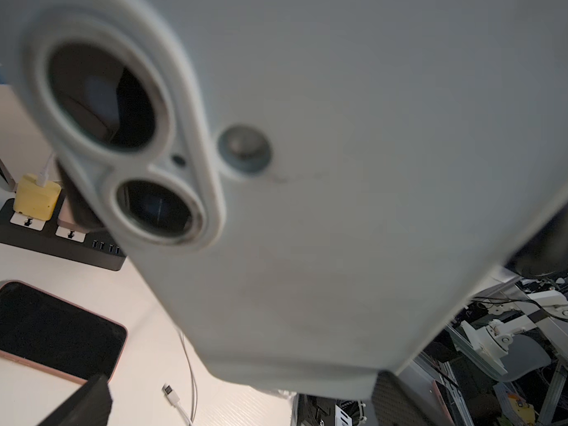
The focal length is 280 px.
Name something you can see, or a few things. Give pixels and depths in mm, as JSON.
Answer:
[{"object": "power strip", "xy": [60, 242], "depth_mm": 319}]

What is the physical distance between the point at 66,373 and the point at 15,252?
0.161 meters

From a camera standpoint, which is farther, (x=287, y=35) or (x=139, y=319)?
(x=139, y=319)

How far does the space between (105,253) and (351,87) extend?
1.337ft

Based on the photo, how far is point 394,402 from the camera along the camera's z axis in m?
0.085

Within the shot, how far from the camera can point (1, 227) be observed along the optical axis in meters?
0.282

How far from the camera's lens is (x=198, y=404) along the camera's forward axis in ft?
1.117

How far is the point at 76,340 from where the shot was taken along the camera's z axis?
0.281 metres

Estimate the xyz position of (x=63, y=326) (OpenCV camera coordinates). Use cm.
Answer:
(-25.4, 12.3, 28.1)

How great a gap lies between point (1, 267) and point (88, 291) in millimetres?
98

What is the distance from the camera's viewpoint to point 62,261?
0.330 meters

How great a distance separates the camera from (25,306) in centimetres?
26.5

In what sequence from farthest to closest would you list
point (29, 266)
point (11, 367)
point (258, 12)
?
point (29, 266) > point (11, 367) > point (258, 12)

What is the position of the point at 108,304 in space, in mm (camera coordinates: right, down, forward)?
(-236, 115, 338)

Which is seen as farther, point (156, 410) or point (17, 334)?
point (156, 410)

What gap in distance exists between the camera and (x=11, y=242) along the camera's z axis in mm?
295

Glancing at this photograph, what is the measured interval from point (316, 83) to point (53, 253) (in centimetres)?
42.3

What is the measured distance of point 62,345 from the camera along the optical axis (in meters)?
0.270
